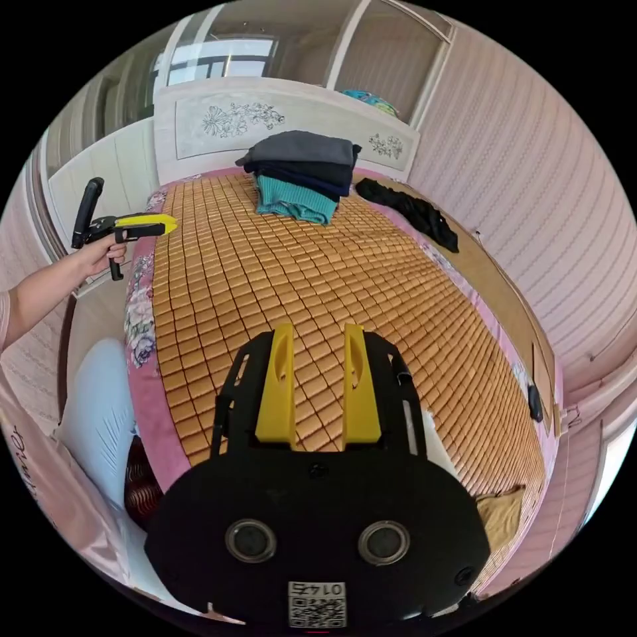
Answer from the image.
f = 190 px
Where along the depth axis is the surface at (396,198), counting from the camera? Reply in plain English.
=> The surface at (396,198) sits about 713 millimetres away.
How much greater is the camera distance to the surface at (460,294) than to the surface at (217,344)? Reply in plain English.
=> Roughly 242 millimetres.
Find the depth of the surface at (304,423). Reply in plain English.
=> It's about 235 millimetres away.
I need the actual distance from the surface at (460,294) to the surface at (164,312), not the on-screen one. Reply in plain English.
=> Estimated: 772 millimetres.
